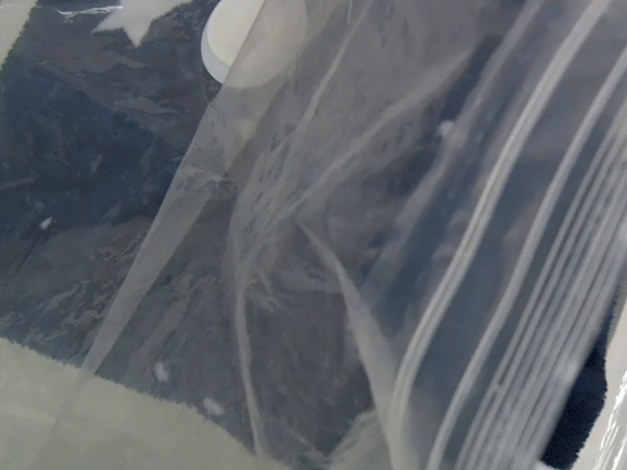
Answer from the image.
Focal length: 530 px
The spot at pixel (34, 461) is at a depth of 0.363 metres.
The valve disc located at (253, 31) appears at a camera distance of 0.271 metres.
The range from the camera to the spot at pixel (141, 133) is 0.287 metres.
The vector from the spot at pixel (82, 112) to the valve disc located at (253, 31) has a length of 0.096 metres.
The real-world distance between the spot at pixel (34, 461) and the spot at pixel (140, 27) is approximately 0.247 metres.
The z-distance from the camera to the spot at pixel (208, 78) is 0.280 metres.
